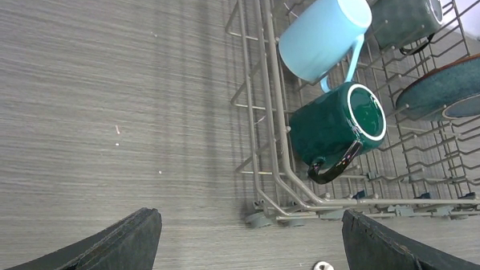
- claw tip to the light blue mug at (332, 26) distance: 31 centimetres
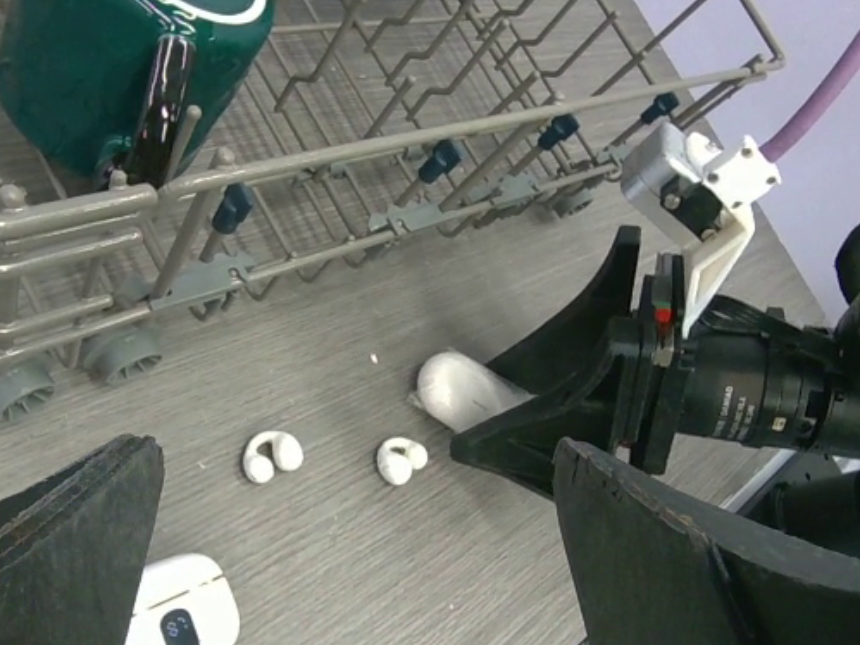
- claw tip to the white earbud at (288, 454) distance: 17 centimetres
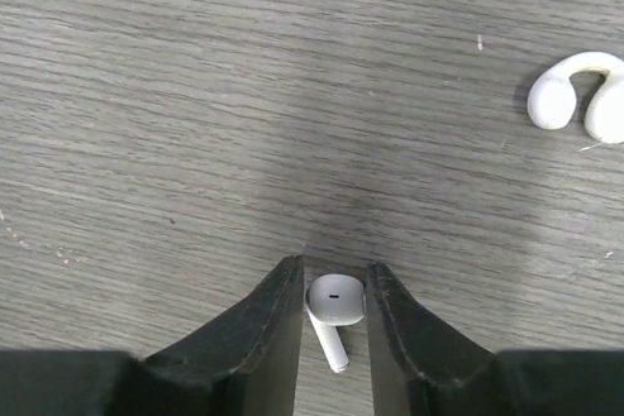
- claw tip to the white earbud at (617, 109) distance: 9 centimetres
